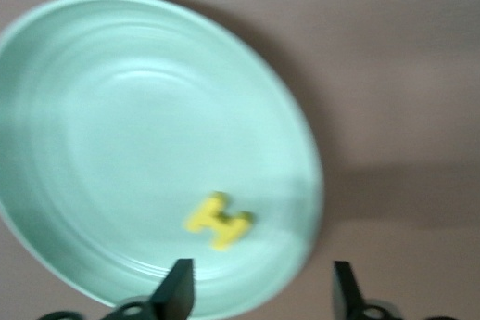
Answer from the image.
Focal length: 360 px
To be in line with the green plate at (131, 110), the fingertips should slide 7.7 centimeters left.
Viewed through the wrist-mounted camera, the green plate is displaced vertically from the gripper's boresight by 8.2 centimeters up.
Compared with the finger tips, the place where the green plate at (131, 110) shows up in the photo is higher.
